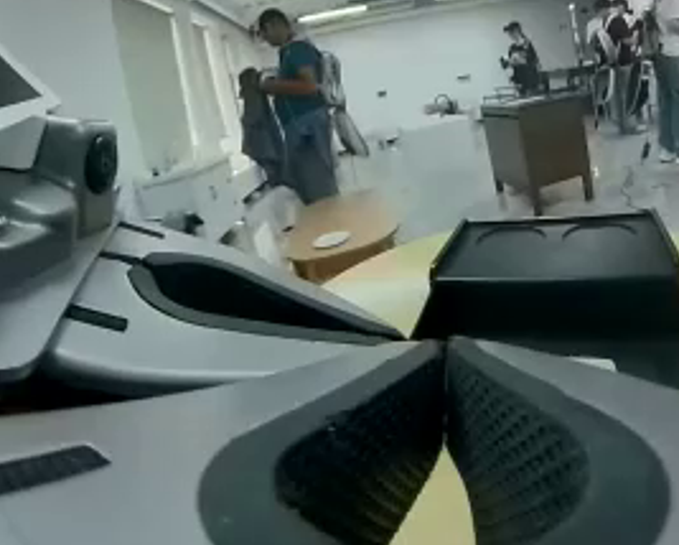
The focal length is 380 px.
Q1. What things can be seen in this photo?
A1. There are gray and black gripper parts, a black box-like object, a round wooden table with a white disc on it, a wooden desk, windows and several people.

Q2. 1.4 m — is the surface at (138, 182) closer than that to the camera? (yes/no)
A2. No.

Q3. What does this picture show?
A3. It shows a close view of a robot gripper in a bright room with wooden furniture and several people standing in the background.

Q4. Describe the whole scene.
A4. Gray gripper fingers with dark textured pads fill the foreground, next to a black box-like object. Behind them is a bright white room with a round wooden table, a wooden desk and windows along the left wall. A person in a blue shirt with a backpack stands on the left holding dark cloth, and other people are farther back on the right.

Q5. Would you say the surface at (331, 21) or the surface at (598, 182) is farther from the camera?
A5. The surface at (331, 21).

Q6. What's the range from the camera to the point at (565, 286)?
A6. ~0.34 m.

